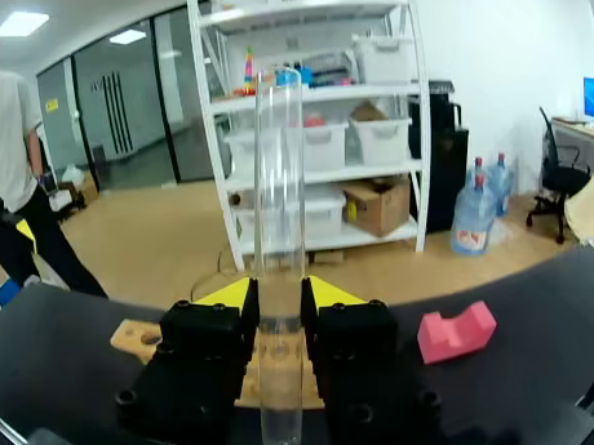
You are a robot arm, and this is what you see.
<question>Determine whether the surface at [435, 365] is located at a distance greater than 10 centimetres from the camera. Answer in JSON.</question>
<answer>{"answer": true}</answer>
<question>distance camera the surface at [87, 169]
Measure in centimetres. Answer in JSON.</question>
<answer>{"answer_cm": 332.4}</answer>
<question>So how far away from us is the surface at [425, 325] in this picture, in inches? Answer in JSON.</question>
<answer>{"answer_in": 10.1}</answer>
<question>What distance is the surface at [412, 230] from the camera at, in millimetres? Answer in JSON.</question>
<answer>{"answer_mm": 1578}</answer>
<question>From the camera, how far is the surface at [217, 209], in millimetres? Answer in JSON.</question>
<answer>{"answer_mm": 2581}</answer>
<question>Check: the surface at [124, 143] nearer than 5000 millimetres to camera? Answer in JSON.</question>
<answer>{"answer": true}</answer>
